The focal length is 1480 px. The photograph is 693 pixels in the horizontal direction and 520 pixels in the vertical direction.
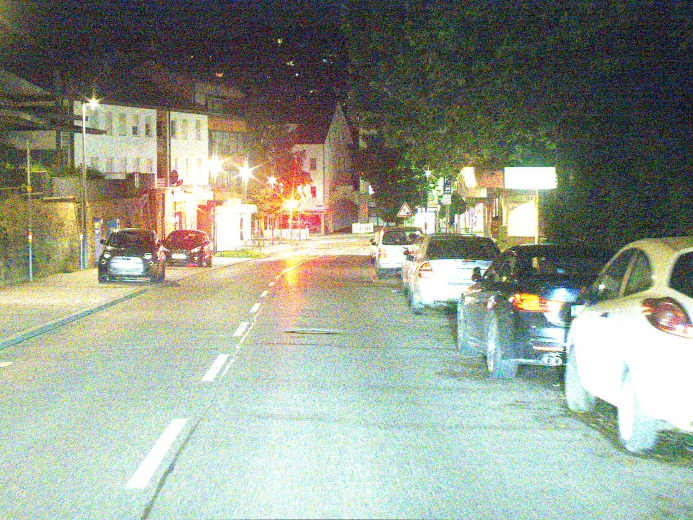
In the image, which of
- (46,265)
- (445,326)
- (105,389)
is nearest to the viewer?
(105,389)

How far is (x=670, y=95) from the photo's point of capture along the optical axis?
25862 mm

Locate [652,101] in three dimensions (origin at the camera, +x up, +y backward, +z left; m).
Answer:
(2.73, -25.80, -5.31)

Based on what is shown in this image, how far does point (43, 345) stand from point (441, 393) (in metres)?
7.98

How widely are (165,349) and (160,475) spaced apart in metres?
9.95

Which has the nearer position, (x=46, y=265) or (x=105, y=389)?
(x=105, y=389)

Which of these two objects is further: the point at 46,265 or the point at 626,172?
the point at 46,265

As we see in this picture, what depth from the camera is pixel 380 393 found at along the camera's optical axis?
14.1m

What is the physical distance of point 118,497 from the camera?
27.9 feet

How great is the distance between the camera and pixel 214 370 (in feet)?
54.2

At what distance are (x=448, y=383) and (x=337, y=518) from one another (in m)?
7.31

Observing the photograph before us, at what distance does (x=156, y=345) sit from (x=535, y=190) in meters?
27.7

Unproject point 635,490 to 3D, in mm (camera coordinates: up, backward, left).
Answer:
(-1396, -9092, -1764)

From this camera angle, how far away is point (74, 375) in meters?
16.2

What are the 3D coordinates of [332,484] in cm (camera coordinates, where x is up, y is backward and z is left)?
(-136, -906, 8)

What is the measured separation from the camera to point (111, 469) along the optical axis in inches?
375

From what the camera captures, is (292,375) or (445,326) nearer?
(292,375)

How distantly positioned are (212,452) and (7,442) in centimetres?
168

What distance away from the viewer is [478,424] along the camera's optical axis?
12.0m

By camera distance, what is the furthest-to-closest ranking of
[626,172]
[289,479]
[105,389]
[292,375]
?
[626,172]
[292,375]
[105,389]
[289,479]

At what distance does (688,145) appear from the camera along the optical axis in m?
26.5

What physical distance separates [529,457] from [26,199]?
31533 mm

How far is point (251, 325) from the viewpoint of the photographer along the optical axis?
937 inches
